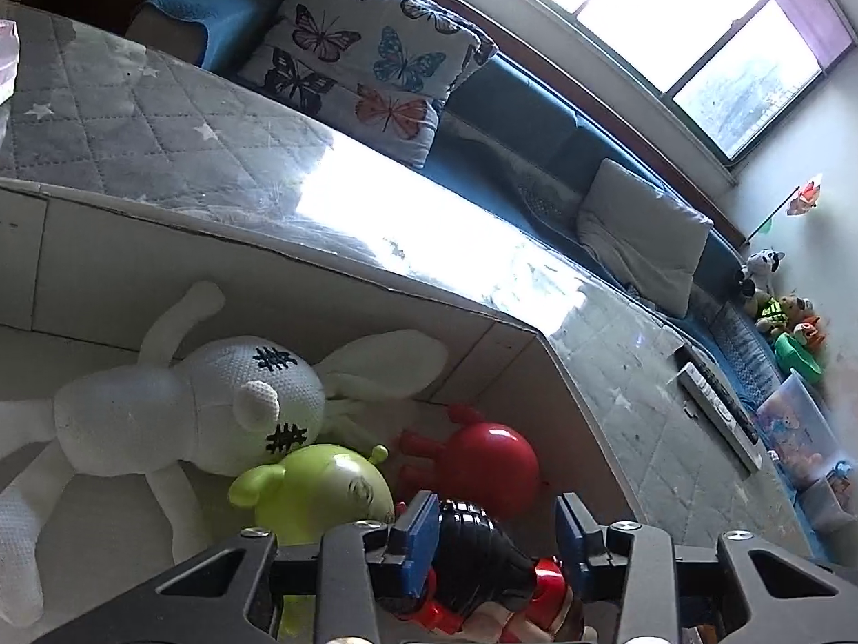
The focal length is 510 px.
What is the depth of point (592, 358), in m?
0.465
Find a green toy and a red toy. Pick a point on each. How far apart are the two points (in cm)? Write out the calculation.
Green toy: at (330, 493), depth ≈ 15.1 cm
Red toy: at (495, 458), depth ≈ 22.2 cm
Difference in the image plane ≈ 5.1 cm
Depth difference = 22.2 - 15.1 = 7.1 cm
Total distance = √(difference in the image plane² + depth difference²) = √(5.1² + 7.1²) = 8.7 cm
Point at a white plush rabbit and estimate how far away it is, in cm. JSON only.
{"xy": [178, 407], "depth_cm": 14.2}
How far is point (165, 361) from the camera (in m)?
0.151
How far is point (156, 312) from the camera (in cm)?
16.8
